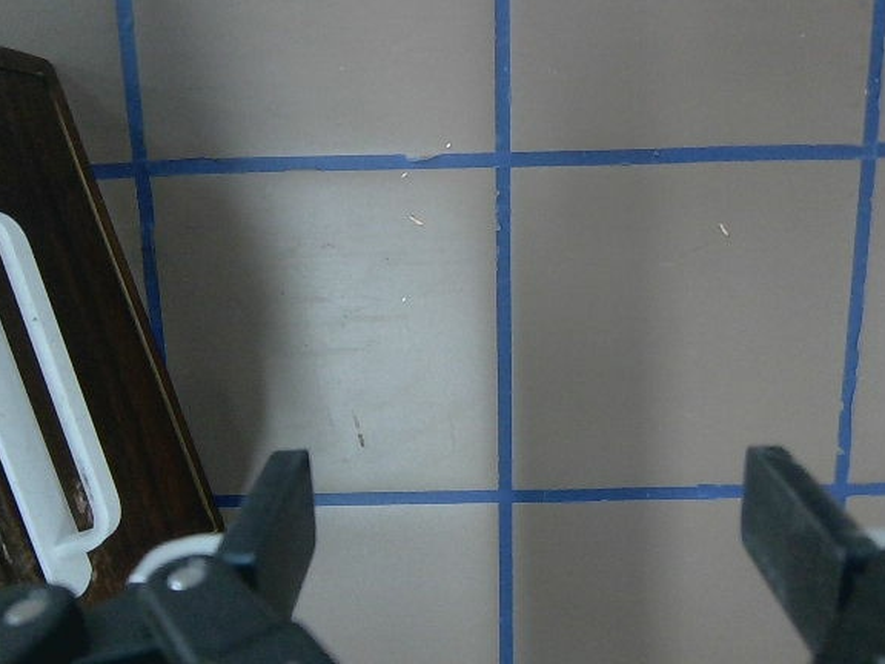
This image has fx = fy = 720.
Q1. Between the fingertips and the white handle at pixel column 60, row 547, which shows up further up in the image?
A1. The fingertips are further up in the image.

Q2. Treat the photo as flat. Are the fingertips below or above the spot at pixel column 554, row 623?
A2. The fingertips appear above the spot at pixel column 554, row 623 in the photo.

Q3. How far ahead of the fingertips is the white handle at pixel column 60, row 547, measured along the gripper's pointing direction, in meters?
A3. About 0.15 m along the axis.

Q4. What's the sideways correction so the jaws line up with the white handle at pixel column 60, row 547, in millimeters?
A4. Close to 206 mm to the left.

